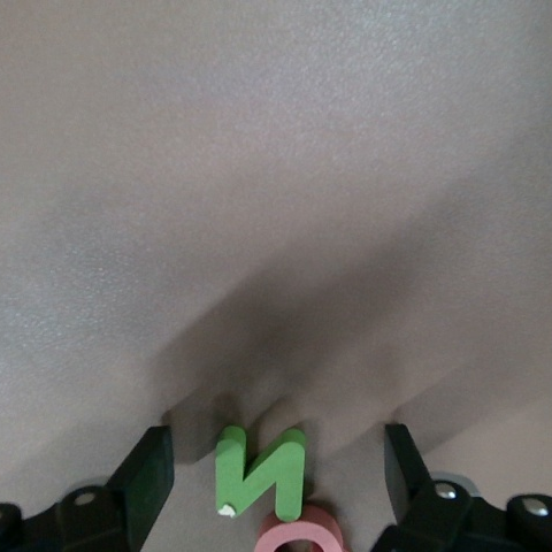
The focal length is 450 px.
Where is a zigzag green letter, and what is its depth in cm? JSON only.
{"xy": [277, 466], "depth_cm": 14.8}
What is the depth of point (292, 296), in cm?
14.0
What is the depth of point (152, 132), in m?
0.13
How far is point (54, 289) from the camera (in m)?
0.14
